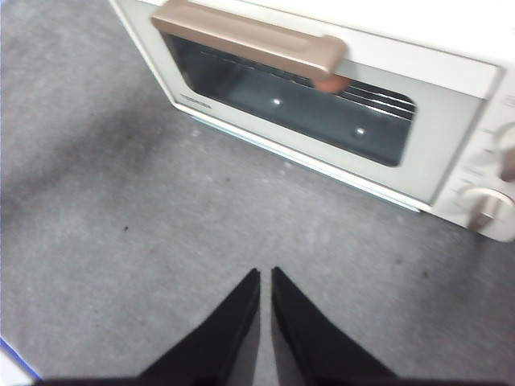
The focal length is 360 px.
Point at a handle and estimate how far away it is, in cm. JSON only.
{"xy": [306, 55], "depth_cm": 21.0}
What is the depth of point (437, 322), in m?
0.305
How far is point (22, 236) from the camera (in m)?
0.411
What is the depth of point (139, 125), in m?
0.460
